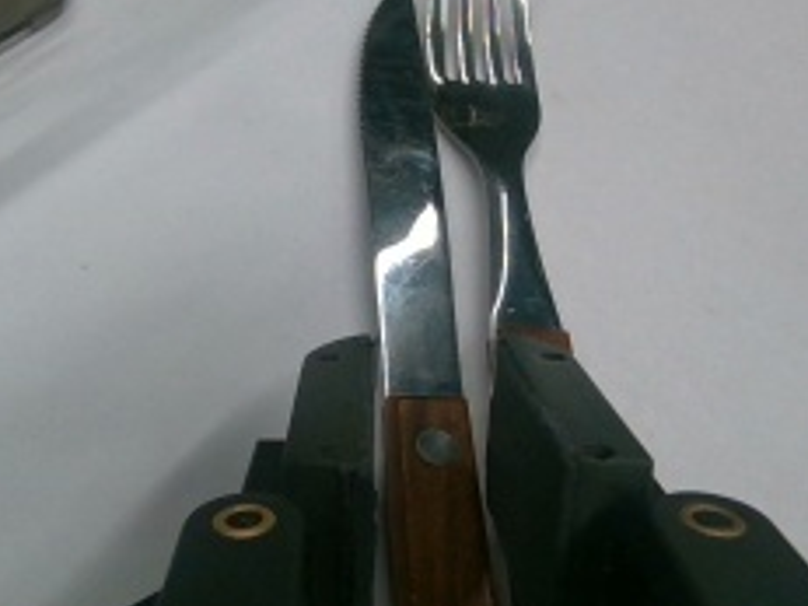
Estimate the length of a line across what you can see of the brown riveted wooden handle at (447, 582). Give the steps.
True size ≈ 1.1 cm
Edges: (392, 585), (490, 581)
Size in the image = √((490 − 392)² + (585 − 581)²) = 98 px
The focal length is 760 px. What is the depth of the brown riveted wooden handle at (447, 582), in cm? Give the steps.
Depth = focal length × true size ÷ size in the image = 760 × 1.1 ÷ 98 = 8.5 cm
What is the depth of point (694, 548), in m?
0.064
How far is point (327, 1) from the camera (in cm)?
17.3
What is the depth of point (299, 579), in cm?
6.1
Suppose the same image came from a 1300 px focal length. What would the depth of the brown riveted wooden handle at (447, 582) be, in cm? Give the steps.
Depth = focal length × true size ÷ size in the image = 1300 × 1.1 ÷ 98 = 14.6 cm
